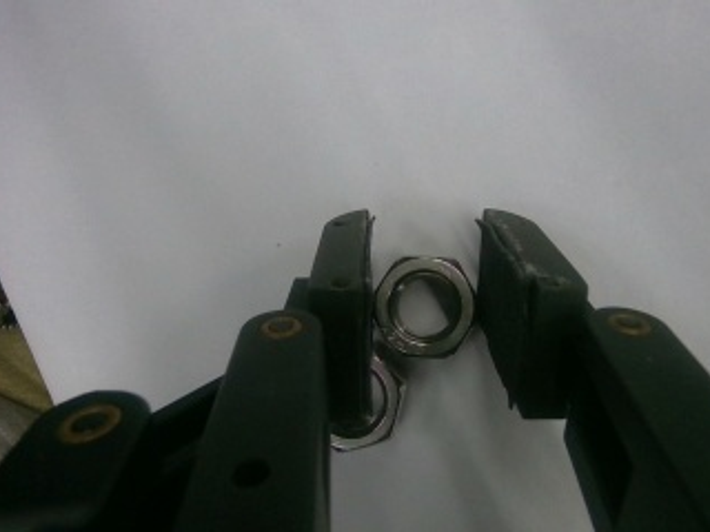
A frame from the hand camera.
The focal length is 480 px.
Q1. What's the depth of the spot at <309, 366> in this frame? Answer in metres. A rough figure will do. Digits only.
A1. 0.06

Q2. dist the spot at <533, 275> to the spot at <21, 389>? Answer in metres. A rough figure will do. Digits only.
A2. 0.19

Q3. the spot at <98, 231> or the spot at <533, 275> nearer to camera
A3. spot at <533, 275>

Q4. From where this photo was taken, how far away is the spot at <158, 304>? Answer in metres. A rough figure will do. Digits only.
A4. 0.12

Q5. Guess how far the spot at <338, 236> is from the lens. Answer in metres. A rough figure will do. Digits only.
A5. 0.09

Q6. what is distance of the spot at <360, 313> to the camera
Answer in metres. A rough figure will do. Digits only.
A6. 0.08

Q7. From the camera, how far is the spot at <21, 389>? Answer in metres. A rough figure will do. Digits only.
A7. 0.18

